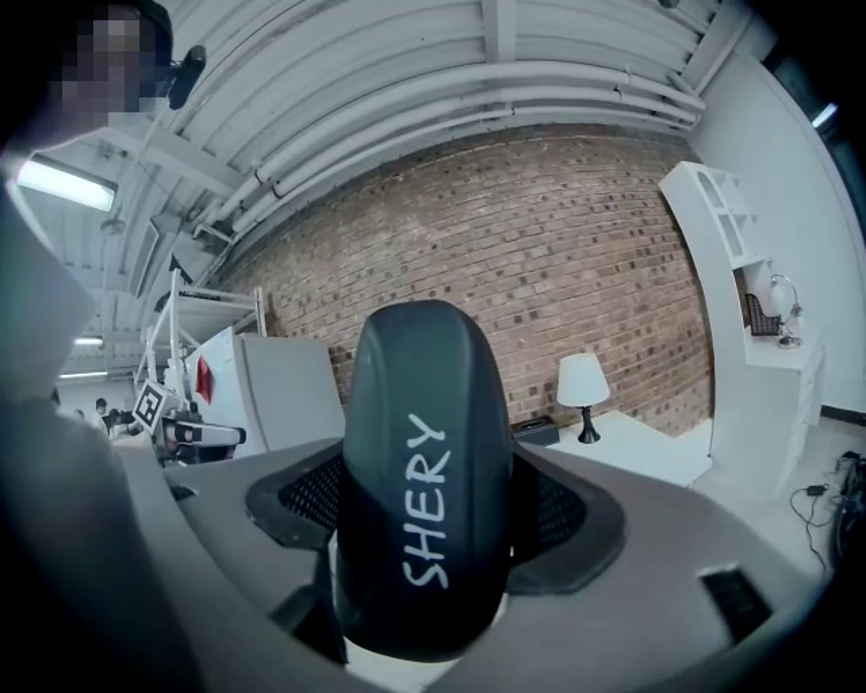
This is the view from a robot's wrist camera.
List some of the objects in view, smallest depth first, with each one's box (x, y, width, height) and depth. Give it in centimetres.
white table lamp: [557, 353, 53, 91]; 67.3 cm
black box: [511, 416, 49, 31]; 79.0 cm

